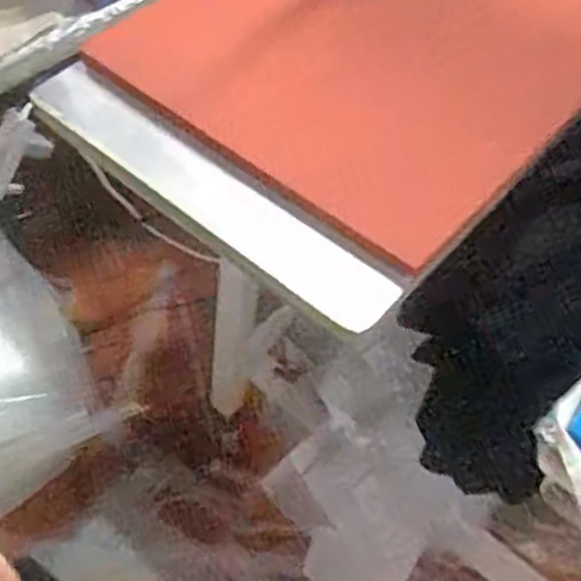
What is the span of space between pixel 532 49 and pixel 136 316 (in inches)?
42.16

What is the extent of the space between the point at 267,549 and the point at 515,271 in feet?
2.711

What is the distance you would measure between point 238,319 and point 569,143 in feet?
2.248

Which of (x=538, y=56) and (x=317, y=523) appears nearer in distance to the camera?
(x=538, y=56)

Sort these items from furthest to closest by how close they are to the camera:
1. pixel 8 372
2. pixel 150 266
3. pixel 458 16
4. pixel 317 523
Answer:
pixel 150 266, pixel 8 372, pixel 317 523, pixel 458 16

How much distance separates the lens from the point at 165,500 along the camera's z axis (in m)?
1.480

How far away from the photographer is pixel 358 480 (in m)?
1.068

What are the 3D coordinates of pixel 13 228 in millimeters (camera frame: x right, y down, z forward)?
(-476, -105, 1291)

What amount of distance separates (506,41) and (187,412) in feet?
3.059

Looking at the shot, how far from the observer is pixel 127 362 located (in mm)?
1680

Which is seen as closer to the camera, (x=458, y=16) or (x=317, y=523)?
(x=458, y=16)

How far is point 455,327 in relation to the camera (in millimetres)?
846

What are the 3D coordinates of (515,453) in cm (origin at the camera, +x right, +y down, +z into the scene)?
(22.1, 16.1, 87.2)

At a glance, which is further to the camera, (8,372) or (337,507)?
(8,372)

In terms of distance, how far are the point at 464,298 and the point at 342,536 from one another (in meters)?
0.402

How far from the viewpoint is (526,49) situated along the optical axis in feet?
3.054

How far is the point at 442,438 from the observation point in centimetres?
88.1

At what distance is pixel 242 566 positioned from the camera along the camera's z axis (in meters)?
1.428

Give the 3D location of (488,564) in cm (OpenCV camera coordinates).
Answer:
(32.0, 45.5, 146.4)

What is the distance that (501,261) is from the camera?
0.819m

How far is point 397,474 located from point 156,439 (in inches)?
24.02

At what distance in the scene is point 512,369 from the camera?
2.759ft

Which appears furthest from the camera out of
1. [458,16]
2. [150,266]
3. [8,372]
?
[150,266]
